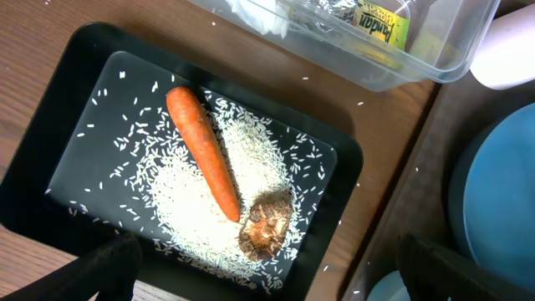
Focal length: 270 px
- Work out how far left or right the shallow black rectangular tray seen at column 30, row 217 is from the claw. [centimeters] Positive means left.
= 21.7
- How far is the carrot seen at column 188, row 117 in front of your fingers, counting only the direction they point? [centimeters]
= 15.9
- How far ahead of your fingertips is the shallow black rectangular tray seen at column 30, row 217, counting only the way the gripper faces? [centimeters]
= 12.1
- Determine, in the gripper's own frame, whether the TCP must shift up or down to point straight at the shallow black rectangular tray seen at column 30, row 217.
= down
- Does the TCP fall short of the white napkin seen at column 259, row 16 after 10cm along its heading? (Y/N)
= Y
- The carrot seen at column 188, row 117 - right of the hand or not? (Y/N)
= N
